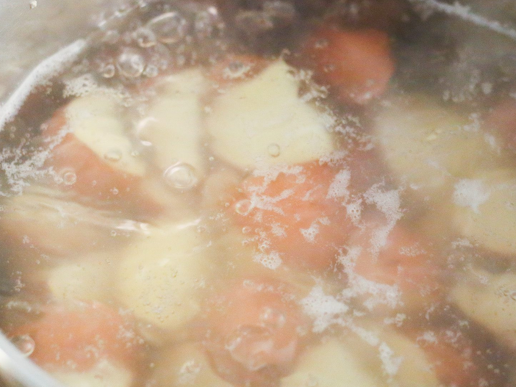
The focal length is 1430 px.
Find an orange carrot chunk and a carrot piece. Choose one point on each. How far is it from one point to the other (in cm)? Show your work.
Orange carrot chunk: at (294, 214), depth ≈ 44.0 cm
Carrot piece: at (78, 337), depth ≈ 39.9 cm
Gap in the image plane ≈ 6.7 cm
Depth gap = 44.0 − 39.9 = 4.1 cm
Total distance = √(gap in the image plane² + depth gap²) = √(6.7² + 4.1²) = 7.9 cm
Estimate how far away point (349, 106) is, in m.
0.476
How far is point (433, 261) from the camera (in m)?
0.431
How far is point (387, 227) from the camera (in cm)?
43.9
